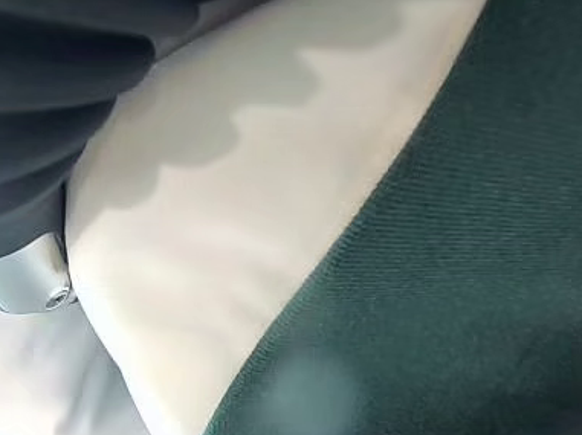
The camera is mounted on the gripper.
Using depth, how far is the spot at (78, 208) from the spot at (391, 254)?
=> 0.053 metres.
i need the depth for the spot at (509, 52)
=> 0.076 metres.
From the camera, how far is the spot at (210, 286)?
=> 0.078 metres.
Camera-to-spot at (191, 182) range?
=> 0.075 metres.
